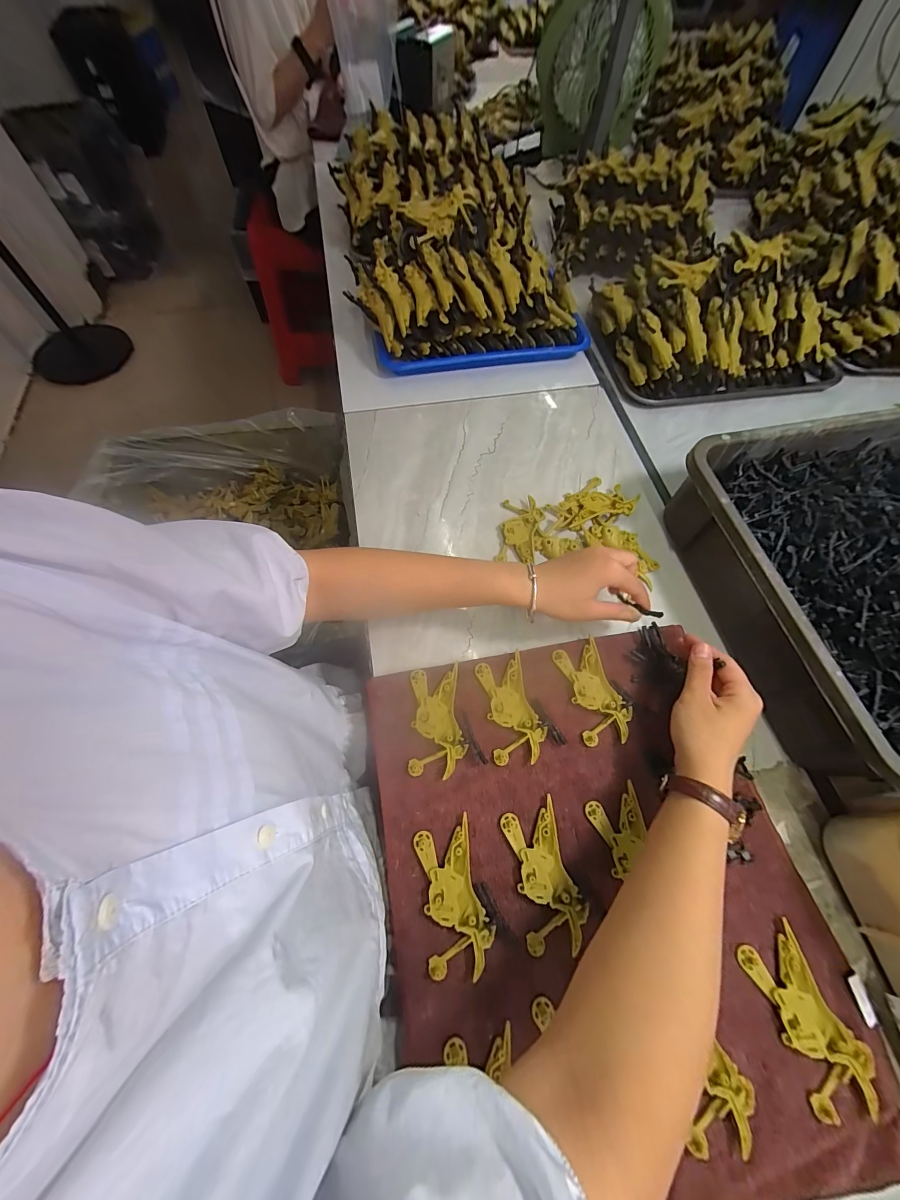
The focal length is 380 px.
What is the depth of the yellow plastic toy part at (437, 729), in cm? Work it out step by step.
Edge pixels: (446, 671), (445, 780)
Physical size ≈ 10.6 cm
Apparent size = √((446 − 445)² + (780 − 671)²) = 109 px
Distance from the camera = focal length × physical size / apparent size = 380 × 10.6 / 109 = 37.0 cm
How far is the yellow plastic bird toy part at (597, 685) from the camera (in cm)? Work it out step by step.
Edge pixels: (586, 641), (624, 744)
Physical size ≈ 11.2 cm
Apparent size = √((624 − 586)² + (744 − 641)²) = 110 px
Distance from the camera = focal length × physical size / apparent size = 380 × 11.2 / 110 = 38.7 cm
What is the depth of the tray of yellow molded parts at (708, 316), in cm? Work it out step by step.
Edge pixels: (595, 334), (818, 310)
Physical size ≈ 34.3 cm
Apparent size = √((818 − 595)² + (334 − 310)²) = 224 px
Distance from the camera = focal length × physical size / apparent size = 380 × 34.3 / 224 = 58.2 cm
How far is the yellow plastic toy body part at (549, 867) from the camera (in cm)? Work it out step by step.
Edge pixels: (542, 805), (576, 958)
Physical size ≈ 13.2 cm
Apparent size = √((576 − 542)² + (958 − 805)²) = 157 px
Distance from the camera = focal length × physical size / apparent size = 380 × 13.2 / 157 = 31.9 cm
